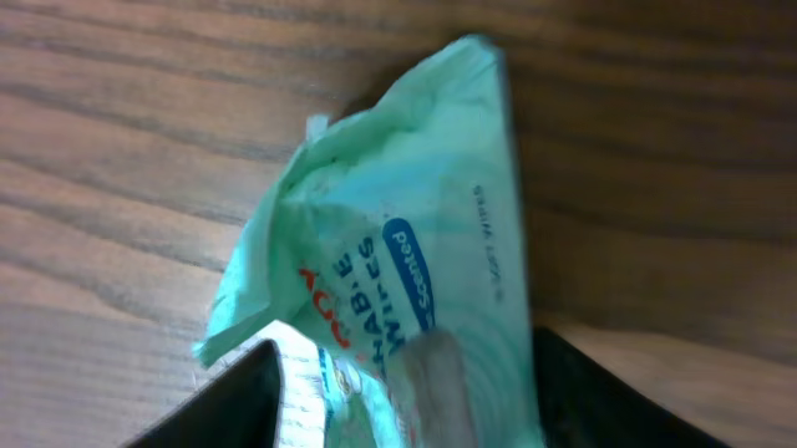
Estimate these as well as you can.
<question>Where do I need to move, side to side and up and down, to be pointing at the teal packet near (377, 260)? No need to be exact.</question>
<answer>Move 3 mm to the left and 33 mm up to align with the teal packet near (377, 260).</answer>
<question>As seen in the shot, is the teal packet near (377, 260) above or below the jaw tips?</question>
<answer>The teal packet near (377, 260) appears above the jaw tips in the shot.</answer>
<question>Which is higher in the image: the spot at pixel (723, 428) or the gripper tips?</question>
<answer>In the image, the gripper tips appear higher than the spot at pixel (723, 428).</answer>
